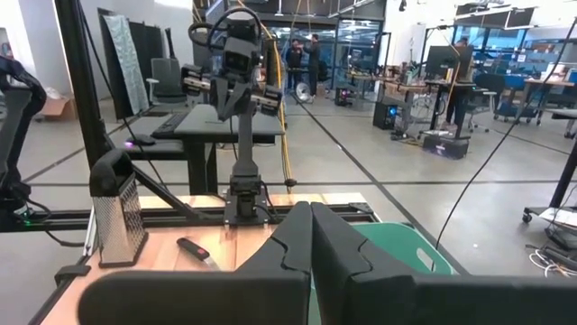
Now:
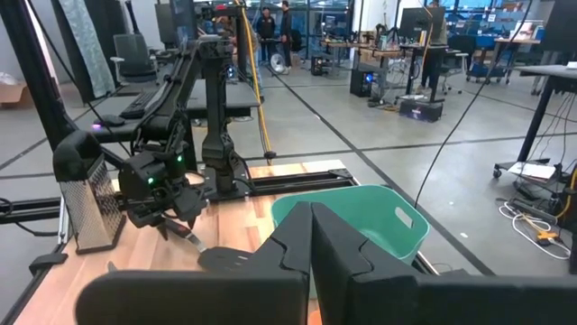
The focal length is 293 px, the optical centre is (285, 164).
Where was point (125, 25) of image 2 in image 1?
[163, 50]
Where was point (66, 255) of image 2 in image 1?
[89, 268]
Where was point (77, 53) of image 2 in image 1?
[119, 74]
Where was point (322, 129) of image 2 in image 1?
[343, 159]
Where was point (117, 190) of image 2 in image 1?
[143, 207]
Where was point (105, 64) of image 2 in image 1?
[142, 85]
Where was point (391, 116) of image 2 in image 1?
[414, 150]
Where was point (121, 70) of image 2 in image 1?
[154, 91]
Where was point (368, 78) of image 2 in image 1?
[392, 111]
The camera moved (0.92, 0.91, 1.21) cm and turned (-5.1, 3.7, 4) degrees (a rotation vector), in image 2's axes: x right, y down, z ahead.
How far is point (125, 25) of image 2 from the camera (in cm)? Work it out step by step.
Match in image 1: (163, 50)
Lens distortion: small
Corrected for the turn = (163, 50) rotated by (5.1, -3.7, -4) degrees = (125, 25)
Disparity in x = 125 - 125 = 0 px, too small to triangulate
Depth by eye ≈ 491.1 cm
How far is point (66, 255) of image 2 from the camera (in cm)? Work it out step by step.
Match in image 1: (89, 268)
Lens distortion: small
Corrected for the turn = (89, 268) rotated by (5.1, -3.7, -4) degrees = (74, 258)
Disparity in x = 74 - 66 = 8 px, too small to triangulate
Depth by eye ≈ 60.7 cm
